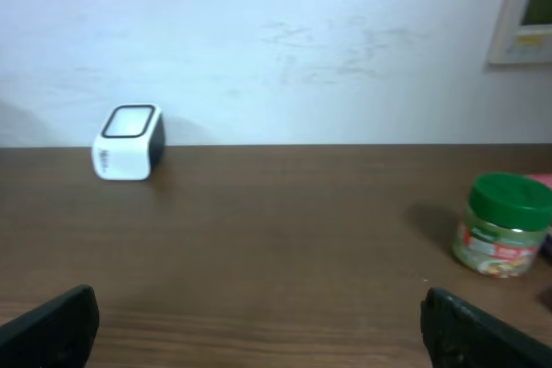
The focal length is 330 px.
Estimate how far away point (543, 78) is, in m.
0.54
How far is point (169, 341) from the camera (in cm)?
27.4
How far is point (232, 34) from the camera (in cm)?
54.3
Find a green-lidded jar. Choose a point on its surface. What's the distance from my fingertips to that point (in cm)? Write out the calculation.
Where the fingertips would meet: at (257, 304), depth: about 9.5 cm
Green-lidded jar: at (513, 202), depth: about 28.5 cm
Forward = object depth - fingertip depth = 28.5 - 9.5 = 19.0 cm
Right of the fingertips: about 22.2 cm
Down from the fingertips: about -1.8 cm
Straight-line distance = sqrt(forward^2 + right^2 + down^2) = sqrt(19.0^2 + 22.2^2 + (-1.8)^2) = 29.3 cm
